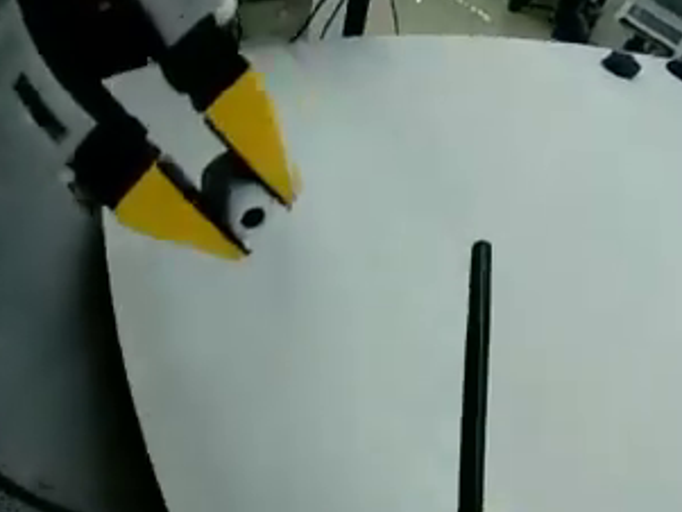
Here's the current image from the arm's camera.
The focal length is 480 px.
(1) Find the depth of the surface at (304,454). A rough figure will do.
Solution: Somewhere near 23 centimetres.
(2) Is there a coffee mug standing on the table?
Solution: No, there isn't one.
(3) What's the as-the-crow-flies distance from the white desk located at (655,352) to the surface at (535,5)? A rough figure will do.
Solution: Roughly 408 centimetres.
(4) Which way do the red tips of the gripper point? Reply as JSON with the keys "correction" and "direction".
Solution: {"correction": "The gripper tips are yellow, not red.", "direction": "down and to the right in the image"}
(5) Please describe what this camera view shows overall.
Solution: A gripper with two pointed fingers reaches in from the upper left over a large pale tabletop, with a small rounded object between its fingertips. A thin dark rod extends up from the bottom edge of the view. Beyond the table's far edge there are cables, a dark post and some other equipment.
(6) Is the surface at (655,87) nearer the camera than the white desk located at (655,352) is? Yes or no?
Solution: no
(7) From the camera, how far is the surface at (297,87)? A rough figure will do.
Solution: Its depth is about 48 centimetres.
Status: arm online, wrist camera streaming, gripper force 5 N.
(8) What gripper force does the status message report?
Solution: The reported gripper force is 5 N.
